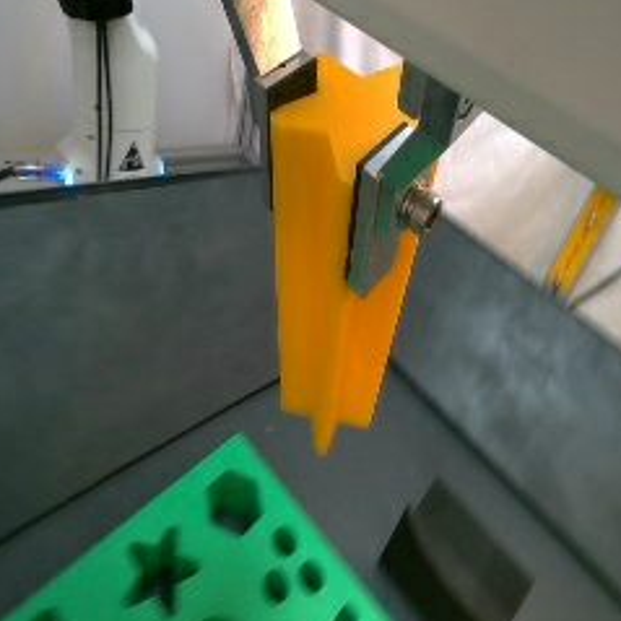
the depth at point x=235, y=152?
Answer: ~42.7 inches.
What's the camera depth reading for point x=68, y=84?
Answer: ~31.2 inches.
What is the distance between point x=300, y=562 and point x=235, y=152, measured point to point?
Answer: ~35.5 inches.
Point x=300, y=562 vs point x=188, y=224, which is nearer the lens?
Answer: Point x=300, y=562.
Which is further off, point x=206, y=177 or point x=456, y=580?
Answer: Point x=206, y=177.
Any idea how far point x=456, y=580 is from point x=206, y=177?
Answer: ~17.6 inches.
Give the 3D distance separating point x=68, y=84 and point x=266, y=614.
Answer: ~32.9 inches.
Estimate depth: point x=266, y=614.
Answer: ~12.3 inches.
